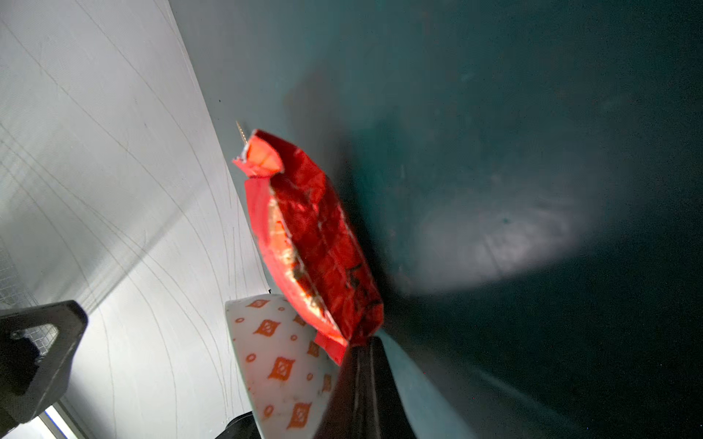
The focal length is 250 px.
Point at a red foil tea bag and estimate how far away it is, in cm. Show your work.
Position in the image: (308, 246)
Edges: (257, 129), (351, 342)
Span in pixels = √((351 − 257)² + (342 − 129)²) = 233 px
Actual span ≈ 7.3 cm
Distance from the camera = focal length × actual span ÷ span in pixels = 250 × 7.3 ÷ 233 = 7.8 cm
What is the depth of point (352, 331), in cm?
8.4
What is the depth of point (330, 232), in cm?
8.5
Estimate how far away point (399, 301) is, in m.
0.087
